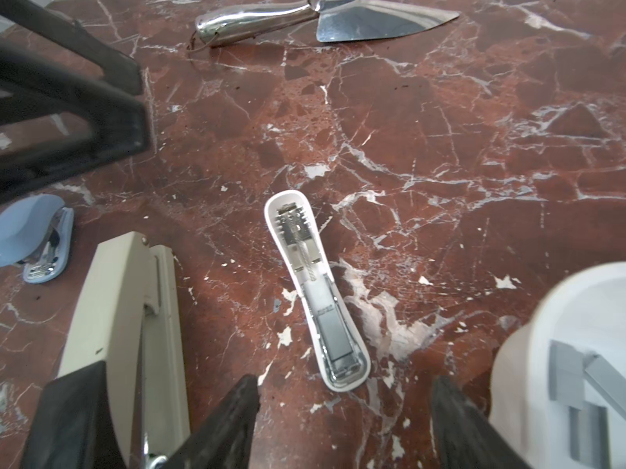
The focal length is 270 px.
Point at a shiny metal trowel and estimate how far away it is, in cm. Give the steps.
Pixel: (351, 20)
Endpoints: (195, 25), (458, 15)
Span in the image = sqrt((458 - 195)**2 + (25 - 15)**2) = 263 px
Physical span ~ 29.7 cm
Depth = focal length * physical span / span in the image = 270 * 29.7 / 263 = 30.5 cm
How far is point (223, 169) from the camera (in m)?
0.230
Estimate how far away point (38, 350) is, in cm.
17.4
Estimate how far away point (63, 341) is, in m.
0.175
